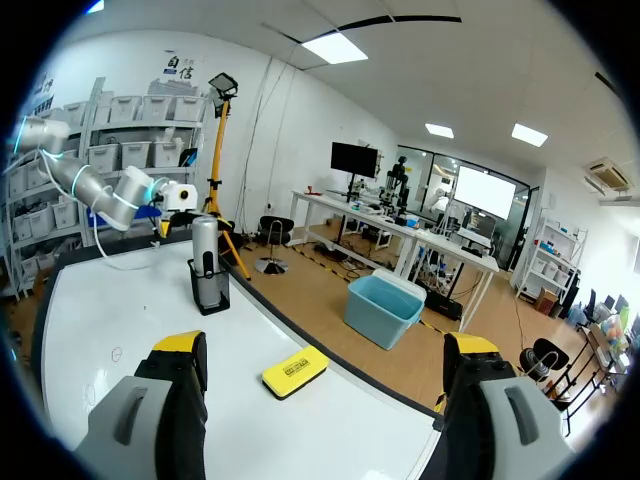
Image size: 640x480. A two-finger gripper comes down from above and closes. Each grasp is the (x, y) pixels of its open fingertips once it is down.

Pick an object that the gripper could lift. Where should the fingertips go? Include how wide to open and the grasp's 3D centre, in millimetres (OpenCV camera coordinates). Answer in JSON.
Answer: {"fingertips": [[284, 356], [322, 387]], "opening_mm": 88, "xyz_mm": [-38, 209, 301]}

